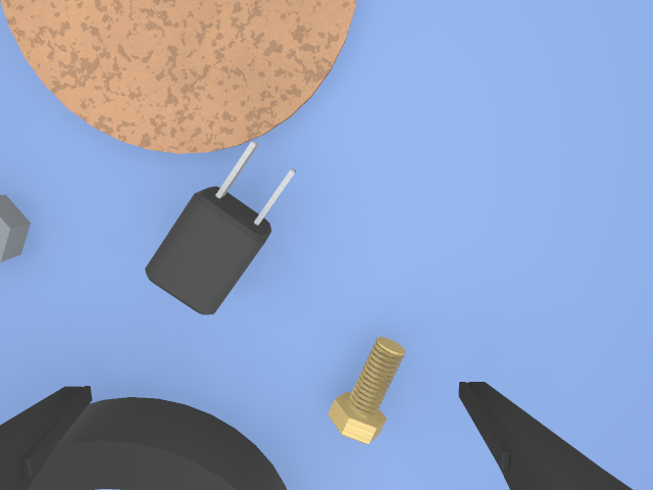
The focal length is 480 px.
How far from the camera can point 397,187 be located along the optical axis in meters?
0.145

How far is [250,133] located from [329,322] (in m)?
0.064

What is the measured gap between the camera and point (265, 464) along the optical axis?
16.1cm

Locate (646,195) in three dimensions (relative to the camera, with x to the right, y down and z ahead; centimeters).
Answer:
(9.5, -1.5, 14.6)

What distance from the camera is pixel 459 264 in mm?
150

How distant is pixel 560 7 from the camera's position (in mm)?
134

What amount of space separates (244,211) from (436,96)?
0.065 meters

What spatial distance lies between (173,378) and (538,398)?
0.121 metres

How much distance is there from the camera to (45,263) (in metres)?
0.149

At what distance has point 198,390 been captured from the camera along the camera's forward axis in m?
0.159

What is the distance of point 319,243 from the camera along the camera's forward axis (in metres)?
0.148

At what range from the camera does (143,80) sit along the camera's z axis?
134 millimetres

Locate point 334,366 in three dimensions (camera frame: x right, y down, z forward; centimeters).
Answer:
(0.2, 4.0, 15.7)

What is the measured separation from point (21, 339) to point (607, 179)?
0.192 meters
